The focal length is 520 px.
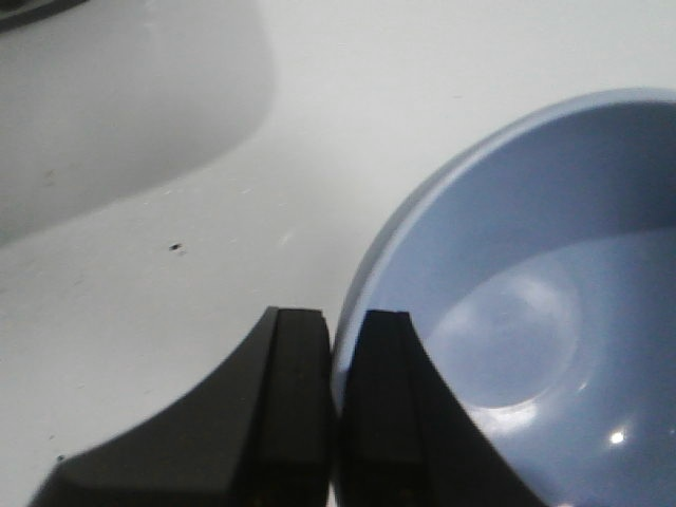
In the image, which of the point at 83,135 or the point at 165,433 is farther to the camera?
the point at 83,135

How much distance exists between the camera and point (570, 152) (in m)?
0.13

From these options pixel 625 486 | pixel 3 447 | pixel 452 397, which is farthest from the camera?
pixel 3 447

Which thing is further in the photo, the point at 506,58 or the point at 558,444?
the point at 506,58

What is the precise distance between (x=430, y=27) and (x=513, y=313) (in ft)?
0.64

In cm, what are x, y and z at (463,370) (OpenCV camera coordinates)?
(3.7, 4.2, 15.6)

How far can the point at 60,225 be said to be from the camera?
25.4 cm

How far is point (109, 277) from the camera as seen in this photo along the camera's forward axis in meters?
0.26

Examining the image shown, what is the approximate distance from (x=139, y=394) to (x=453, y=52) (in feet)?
0.81

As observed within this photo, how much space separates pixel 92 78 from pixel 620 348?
0.26 m

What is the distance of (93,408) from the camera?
0.25 meters

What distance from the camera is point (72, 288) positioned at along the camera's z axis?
25.3 centimetres

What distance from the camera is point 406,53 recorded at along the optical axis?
28.9 cm

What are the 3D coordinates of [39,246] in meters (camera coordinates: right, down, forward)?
(-0.144, 0.008, 0.252)

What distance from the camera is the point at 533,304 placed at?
15.7 centimetres

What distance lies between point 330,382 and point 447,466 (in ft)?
0.09

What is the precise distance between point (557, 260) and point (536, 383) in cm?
3.9

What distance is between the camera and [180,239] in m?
0.26

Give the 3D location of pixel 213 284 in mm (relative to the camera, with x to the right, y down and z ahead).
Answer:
(-64, 28, 265)

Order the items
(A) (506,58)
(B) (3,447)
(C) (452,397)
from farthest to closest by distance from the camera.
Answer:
1. (A) (506,58)
2. (B) (3,447)
3. (C) (452,397)

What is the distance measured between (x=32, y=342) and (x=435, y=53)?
256 mm

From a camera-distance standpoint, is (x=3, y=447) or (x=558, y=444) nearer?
(x=558, y=444)

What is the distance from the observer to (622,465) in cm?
15.7
